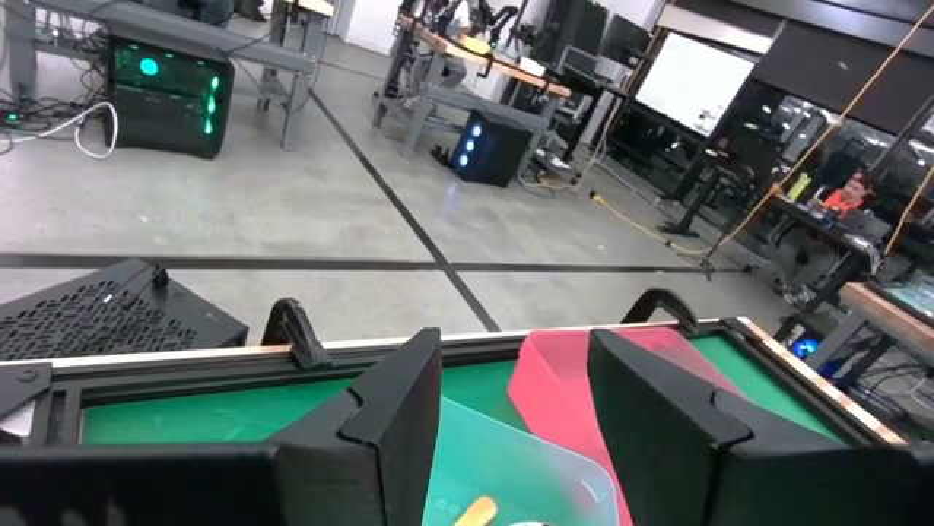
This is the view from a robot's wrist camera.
Pointing the fingers straight at the pink tray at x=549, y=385 calls for a shift of 2 inches to the right and 7 inches down.
Only counting the approach direction, the pink tray is forward of the fingertip plane by 10 inches.
